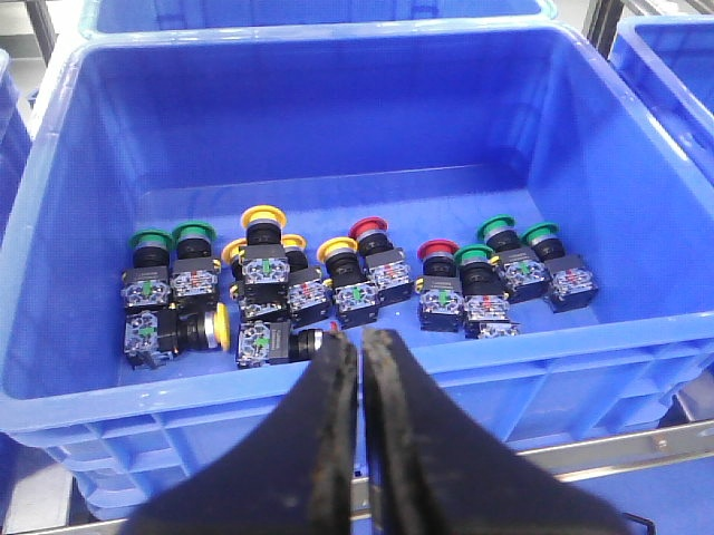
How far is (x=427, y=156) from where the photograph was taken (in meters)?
0.581

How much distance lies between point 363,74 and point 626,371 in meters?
0.320

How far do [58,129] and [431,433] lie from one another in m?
0.368

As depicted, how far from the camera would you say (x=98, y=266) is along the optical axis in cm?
40.3

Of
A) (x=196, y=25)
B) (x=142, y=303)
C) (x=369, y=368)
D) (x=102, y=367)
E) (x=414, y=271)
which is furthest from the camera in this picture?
(x=196, y=25)

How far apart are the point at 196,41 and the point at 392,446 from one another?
43.7 centimetres

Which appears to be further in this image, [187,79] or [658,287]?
[187,79]

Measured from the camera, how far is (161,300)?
43.1 cm

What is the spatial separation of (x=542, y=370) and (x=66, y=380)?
0.269 m

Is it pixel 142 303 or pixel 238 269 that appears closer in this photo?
pixel 142 303

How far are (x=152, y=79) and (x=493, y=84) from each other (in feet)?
1.009

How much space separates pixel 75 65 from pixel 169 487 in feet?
1.008

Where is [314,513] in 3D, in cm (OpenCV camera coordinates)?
(-0.4, 2.6, 5.3)

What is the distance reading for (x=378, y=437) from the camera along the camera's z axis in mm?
93

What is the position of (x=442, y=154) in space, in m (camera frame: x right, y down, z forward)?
(0.090, -0.095, 0.582)

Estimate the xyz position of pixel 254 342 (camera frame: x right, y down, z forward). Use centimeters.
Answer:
(-7.8, 7.4, 41.5)

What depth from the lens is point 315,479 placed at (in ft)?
0.201

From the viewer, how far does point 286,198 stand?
554 millimetres

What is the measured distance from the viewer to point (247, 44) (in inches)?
17.70

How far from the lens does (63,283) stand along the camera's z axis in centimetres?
33.6

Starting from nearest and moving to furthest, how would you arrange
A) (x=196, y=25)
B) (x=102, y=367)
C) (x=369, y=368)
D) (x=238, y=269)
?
(x=369, y=368) → (x=102, y=367) → (x=238, y=269) → (x=196, y=25)

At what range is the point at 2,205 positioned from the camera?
37.3cm
